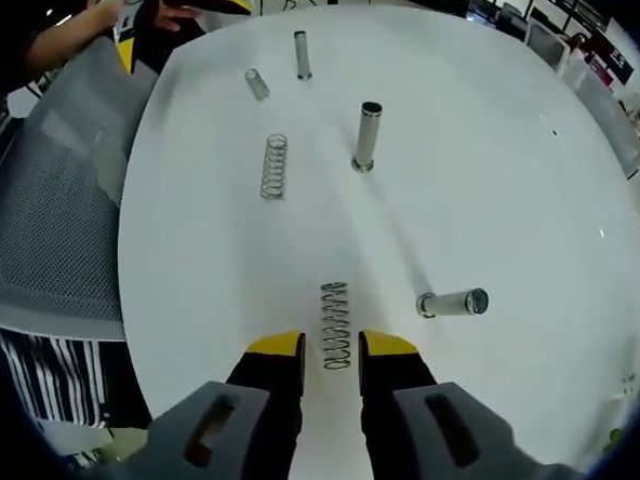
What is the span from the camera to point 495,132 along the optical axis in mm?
173

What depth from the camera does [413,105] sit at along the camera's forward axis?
18.3 centimetres

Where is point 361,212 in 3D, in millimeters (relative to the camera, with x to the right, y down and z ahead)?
(28, -18, 150)

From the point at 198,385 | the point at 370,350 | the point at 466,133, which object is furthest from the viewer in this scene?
the point at 466,133

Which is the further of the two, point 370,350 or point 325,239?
point 325,239

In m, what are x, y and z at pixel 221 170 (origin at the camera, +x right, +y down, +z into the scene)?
(-0.081, -0.056, 0.168)

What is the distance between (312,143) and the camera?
0.171 meters

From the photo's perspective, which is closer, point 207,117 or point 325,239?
point 325,239

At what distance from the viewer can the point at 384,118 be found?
177 millimetres

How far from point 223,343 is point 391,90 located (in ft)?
0.876

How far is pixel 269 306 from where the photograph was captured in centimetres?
13.4

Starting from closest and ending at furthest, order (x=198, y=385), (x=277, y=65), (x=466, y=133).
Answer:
(x=198, y=385)
(x=466, y=133)
(x=277, y=65)

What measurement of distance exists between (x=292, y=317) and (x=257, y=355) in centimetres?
4.8

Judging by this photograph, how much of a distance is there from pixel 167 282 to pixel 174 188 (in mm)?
81

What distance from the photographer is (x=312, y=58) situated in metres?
0.217

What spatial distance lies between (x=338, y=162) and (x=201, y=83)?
9.14 inches

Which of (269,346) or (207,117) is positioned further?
(207,117)

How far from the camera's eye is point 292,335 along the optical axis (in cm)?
10.0

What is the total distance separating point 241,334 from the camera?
129 mm

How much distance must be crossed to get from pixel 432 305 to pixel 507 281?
7.9cm

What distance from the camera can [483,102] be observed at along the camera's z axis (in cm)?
18.9

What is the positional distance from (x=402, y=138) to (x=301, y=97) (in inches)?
4.12

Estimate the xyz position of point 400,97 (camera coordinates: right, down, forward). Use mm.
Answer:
(80, -142, 187)
